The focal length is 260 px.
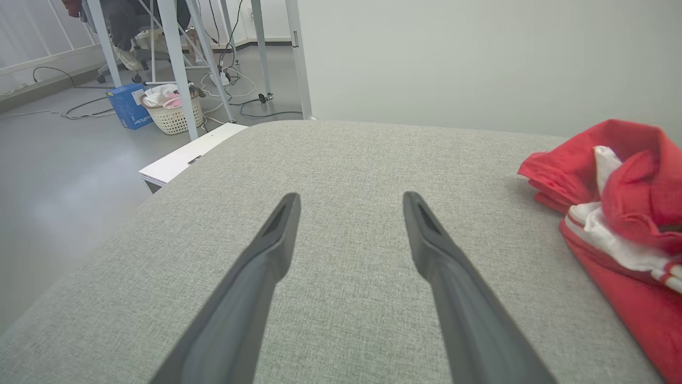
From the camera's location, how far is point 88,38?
2.120 meters

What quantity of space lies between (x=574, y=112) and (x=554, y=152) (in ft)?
1.420

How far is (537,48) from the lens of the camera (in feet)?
1.552

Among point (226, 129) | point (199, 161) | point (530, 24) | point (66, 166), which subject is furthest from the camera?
point (66, 166)

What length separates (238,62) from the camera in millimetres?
2369

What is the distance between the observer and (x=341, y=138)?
37.1 centimetres

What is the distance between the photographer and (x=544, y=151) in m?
0.312

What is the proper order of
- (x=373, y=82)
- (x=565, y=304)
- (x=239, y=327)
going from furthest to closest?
(x=373, y=82)
(x=565, y=304)
(x=239, y=327)

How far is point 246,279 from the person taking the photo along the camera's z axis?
0.068 m

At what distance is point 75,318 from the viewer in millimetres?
189

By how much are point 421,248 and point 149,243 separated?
26.4 centimetres

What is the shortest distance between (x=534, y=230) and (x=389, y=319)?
14.5cm

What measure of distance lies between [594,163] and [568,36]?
1.322 ft

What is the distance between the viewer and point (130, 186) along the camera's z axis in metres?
0.966

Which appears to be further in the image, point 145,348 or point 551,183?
point 551,183

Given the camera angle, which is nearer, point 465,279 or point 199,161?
point 465,279

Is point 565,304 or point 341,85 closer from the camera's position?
point 565,304

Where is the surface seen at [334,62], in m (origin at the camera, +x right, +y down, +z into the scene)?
(-0.016, -0.285, 0.613)

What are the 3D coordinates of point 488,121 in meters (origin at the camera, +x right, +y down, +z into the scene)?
(0.331, -0.139, 0.579)

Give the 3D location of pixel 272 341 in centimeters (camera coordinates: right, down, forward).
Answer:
(-4.4, 10.2, 16.5)

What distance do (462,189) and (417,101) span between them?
0.402 metres

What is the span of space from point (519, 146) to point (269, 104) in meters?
1.416

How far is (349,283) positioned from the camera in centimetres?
19.1
